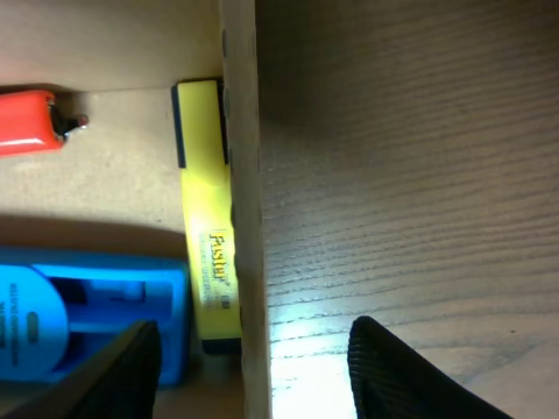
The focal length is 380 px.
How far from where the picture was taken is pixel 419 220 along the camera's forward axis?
6.90 inches

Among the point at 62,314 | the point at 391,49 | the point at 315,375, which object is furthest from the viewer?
the point at 315,375

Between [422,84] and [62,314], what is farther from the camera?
[422,84]

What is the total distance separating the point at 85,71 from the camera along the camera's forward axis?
130 mm

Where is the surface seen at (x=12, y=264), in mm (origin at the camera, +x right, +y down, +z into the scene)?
(-107, 22, 144)

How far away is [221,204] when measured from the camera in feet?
0.493

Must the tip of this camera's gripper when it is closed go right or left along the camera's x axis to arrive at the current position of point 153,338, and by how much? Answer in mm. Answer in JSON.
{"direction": "left", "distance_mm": 24}

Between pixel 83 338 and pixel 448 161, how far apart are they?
173 mm

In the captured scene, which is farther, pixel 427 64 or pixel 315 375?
pixel 315 375

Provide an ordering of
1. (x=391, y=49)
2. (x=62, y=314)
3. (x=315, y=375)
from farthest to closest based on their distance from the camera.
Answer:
(x=315, y=375)
(x=391, y=49)
(x=62, y=314)

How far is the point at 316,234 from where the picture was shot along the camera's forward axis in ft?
0.572

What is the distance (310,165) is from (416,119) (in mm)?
50

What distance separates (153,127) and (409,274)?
134 mm

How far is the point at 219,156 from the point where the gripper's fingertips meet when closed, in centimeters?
7.7

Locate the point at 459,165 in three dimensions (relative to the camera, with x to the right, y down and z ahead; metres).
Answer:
(0.079, -0.019, 0.172)

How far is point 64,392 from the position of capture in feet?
0.190

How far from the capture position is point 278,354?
18.2 cm

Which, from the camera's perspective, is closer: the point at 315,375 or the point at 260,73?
the point at 260,73

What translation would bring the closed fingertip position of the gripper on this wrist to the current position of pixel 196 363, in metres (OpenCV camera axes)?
(-0.031, 0.035, 0.073)

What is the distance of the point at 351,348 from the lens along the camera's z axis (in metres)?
0.093

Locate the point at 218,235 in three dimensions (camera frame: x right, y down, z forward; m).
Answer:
(-0.025, 0.011, 0.152)

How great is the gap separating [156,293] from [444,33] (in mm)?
163

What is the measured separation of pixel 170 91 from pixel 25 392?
0.450ft

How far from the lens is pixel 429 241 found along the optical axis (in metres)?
0.177

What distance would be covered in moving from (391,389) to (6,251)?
16.5 cm

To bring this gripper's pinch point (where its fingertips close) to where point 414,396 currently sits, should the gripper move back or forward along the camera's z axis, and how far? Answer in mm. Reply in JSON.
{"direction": "back", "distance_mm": 32}

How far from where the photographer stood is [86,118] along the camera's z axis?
16.0 cm
